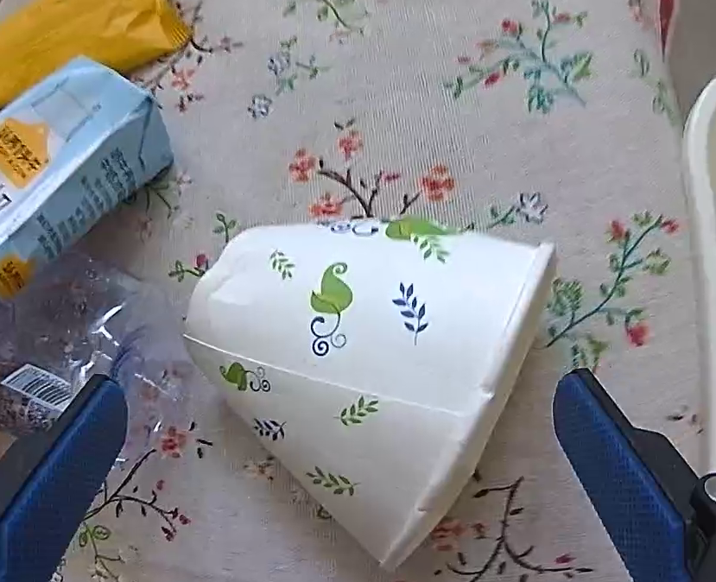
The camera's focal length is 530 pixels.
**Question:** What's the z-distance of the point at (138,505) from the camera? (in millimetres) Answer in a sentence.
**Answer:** The depth of the point at (138,505) is 161 millimetres.

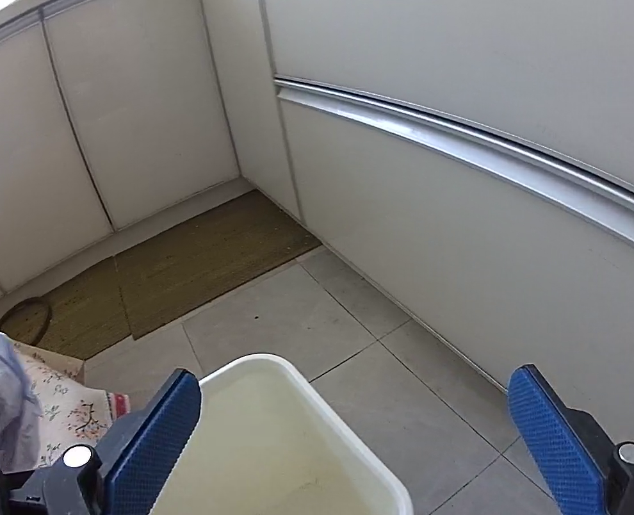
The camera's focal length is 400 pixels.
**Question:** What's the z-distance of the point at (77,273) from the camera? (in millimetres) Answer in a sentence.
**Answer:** The depth of the point at (77,273) is 1002 millimetres.

